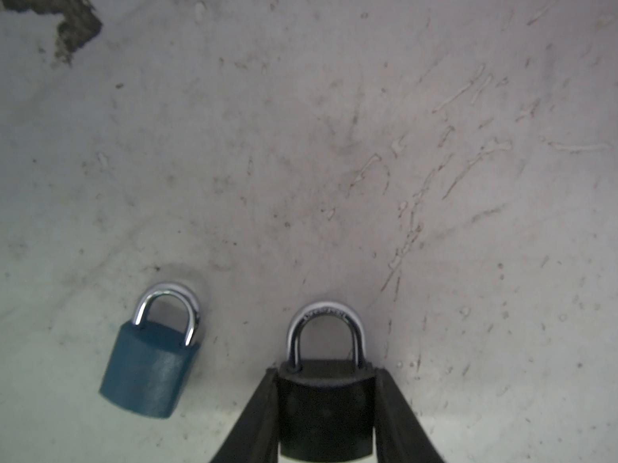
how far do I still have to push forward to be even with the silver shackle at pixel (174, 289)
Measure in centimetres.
1.3 cm
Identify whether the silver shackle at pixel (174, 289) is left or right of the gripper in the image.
left
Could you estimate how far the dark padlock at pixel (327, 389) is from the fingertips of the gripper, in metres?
0.014 m
